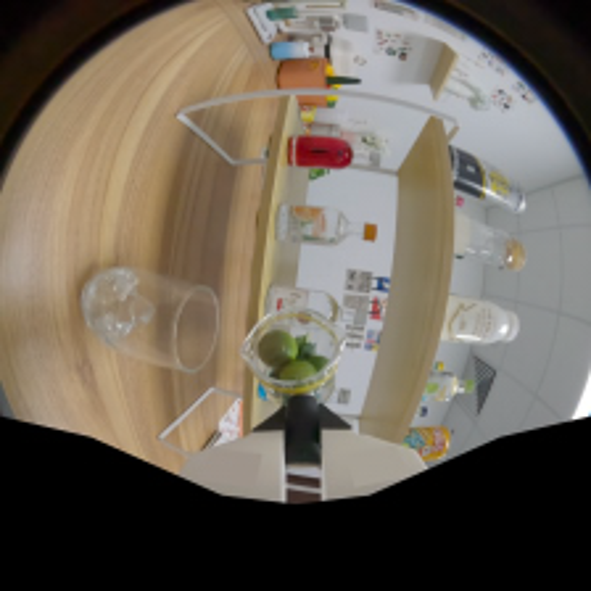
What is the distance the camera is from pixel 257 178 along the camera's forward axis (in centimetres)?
53.7

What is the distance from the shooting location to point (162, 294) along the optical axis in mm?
127

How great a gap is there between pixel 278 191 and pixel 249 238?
385 millimetres

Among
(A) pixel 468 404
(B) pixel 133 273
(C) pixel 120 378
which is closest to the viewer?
(B) pixel 133 273

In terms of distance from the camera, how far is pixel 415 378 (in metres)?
0.197

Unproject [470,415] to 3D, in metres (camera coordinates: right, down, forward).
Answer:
(1.716, 1.161, 1.505)

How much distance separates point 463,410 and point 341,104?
2.783m

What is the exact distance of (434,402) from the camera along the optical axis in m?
1.972

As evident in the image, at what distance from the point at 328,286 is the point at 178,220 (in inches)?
70.08

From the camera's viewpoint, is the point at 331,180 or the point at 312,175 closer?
the point at 312,175

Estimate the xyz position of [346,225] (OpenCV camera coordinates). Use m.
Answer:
(0.049, -0.068, 0.209)

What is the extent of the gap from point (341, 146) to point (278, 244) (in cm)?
12.5

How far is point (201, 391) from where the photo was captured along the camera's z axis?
41.1 centimetres

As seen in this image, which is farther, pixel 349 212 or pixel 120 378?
pixel 349 212

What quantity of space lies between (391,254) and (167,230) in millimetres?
1933

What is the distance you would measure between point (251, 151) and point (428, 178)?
42.6cm

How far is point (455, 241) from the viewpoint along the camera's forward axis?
18.8 cm

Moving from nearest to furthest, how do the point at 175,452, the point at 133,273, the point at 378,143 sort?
the point at 133,273
the point at 175,452
the point at 378,143

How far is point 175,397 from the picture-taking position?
1.049 ft

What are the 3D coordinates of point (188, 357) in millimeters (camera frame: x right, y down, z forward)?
(-81, 46, 158)

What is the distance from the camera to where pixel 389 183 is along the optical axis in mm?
1803

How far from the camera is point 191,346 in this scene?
6.56 inches
